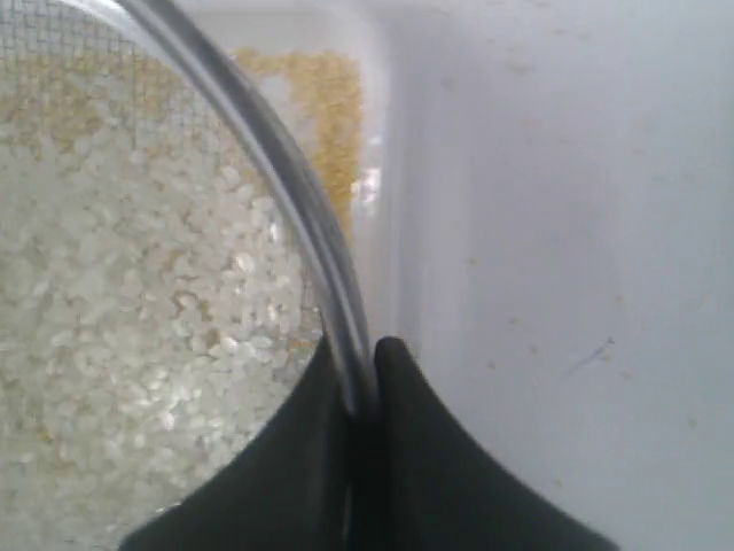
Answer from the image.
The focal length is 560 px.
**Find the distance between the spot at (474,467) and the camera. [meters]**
I'd estimate 0.075 meters.

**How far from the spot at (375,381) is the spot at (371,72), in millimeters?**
Best guess: 111 millimeters.

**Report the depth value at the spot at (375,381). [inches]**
4.0 inches from the camera.

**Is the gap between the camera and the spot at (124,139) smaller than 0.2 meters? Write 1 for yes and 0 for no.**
1

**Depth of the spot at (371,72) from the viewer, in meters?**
It's roughly 0.179 meters from the lens.

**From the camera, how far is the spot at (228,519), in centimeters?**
About 6.5 centimeters from the camera.

